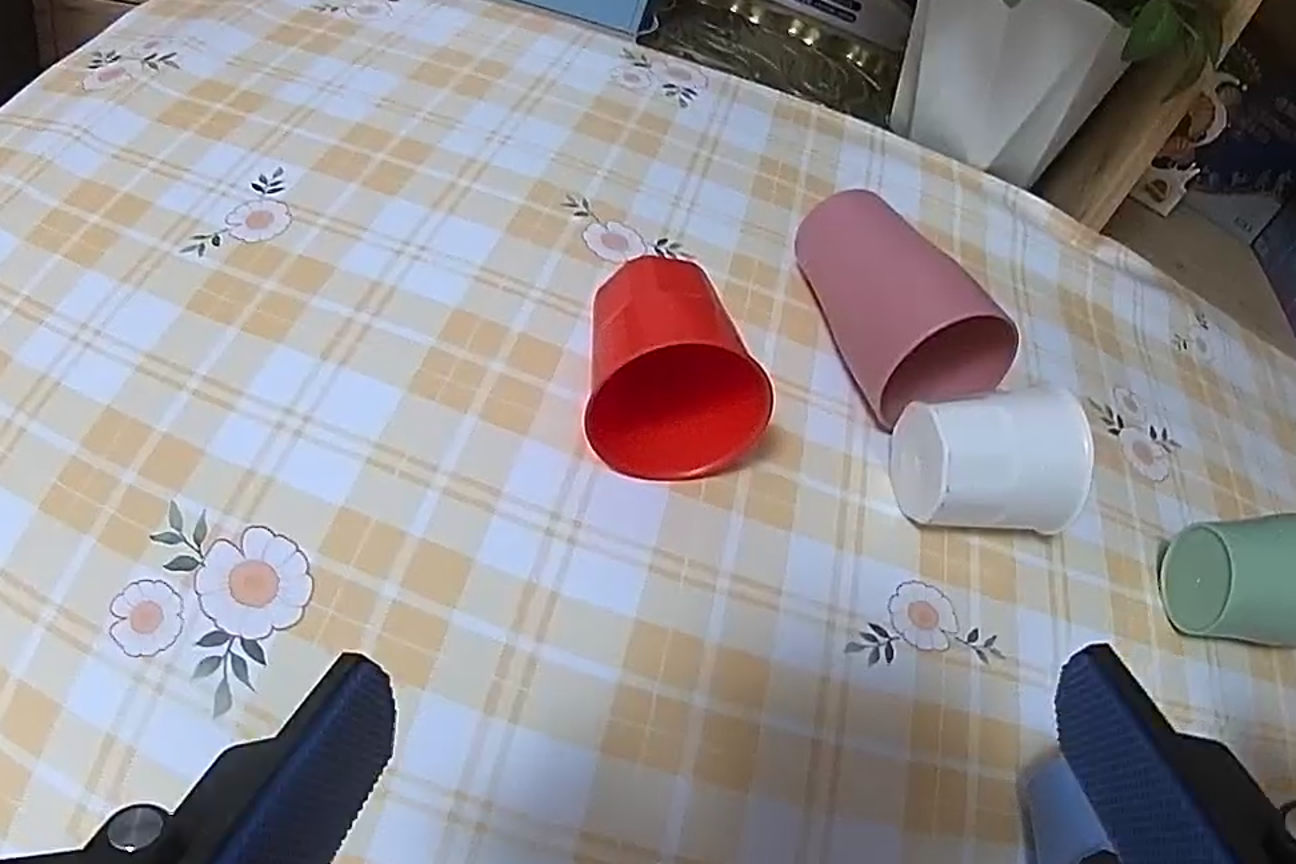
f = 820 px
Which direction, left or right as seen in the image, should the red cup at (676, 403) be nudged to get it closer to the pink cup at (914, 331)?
right
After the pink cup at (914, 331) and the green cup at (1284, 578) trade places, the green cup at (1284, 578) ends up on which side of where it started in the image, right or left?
left
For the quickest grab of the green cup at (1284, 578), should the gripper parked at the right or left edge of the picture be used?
right
